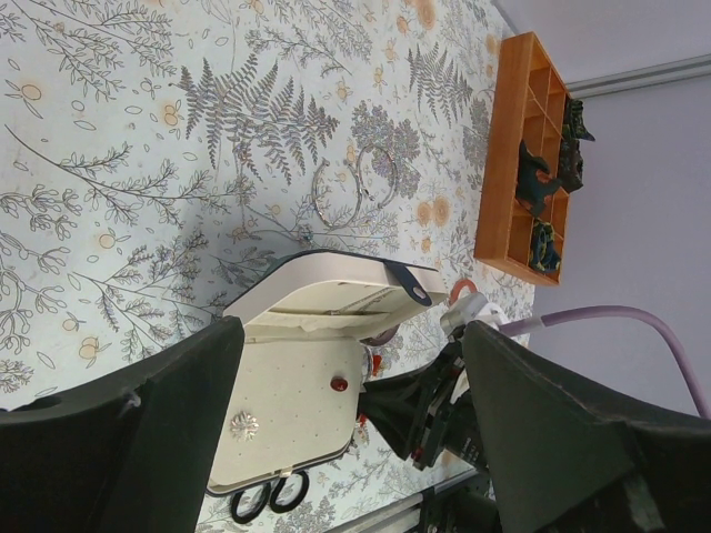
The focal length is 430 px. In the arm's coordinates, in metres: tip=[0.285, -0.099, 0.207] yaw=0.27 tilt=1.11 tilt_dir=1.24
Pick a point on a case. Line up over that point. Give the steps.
Case: pixel (324, 300)
Spot straight below the gripper: (122, 291)
Gap right in the image ≈ 0.115 m
Gap up in the image ≈ -0.009 m
Image right, in the arm's axes = (cos(yaw), sin(yaw)) = (cos(0.27), sin(0.27)) = (0.964, 0.267)
Image up, in the arm's axes = (-sin(yaw), cos(yaw)) = (-0.267, 0.964)
Move = gap right × image right + gap up × image up = 0.115 × (0.964, 0.267) + (-0.009) × (-0.267, 0.964) = (0.113, 0.022) m
Target = tip + move = (0.285, -0.099) + (0.113, 0.022) = (0.398, -0.077) m
Length of the move = √(0.113² + 0.022²) = 0.115 m
Lined up already (within 0.02 m)? 0.115 ≥ 0.02, so no
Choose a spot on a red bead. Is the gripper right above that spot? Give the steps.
Red bead: pixel (339, 383)
Spot straight below the gripper: (122, 291)
Gap right in the image ≈ 0.164 m
Gap up in the image ≈ -0.089 m
Image right, in the arm's axes = (cos(yaw), sin(yaw)) = (cos(0.27), sin(0.27)) = (0.964, 0.267)
Image up, in the arm's axes = (-sin(yaw), cos(yaw)) = (-0.267, 0.964)
Move = gap right × image right + gap up × image up = 0.164 × (0.964, 0.267) + (-0.089) × (-0.267, 0.964) = (0.182, -0.042) m
Target = tip + move = (0.285, -0.099) + (0.182, -0.042) = (0.467, -0.141) m
Length of the move = √(0.182² + (-0.042)²) = 0.187 m
Lined up (within 0.02 m)? 0.187 ≥ 0.02, so no
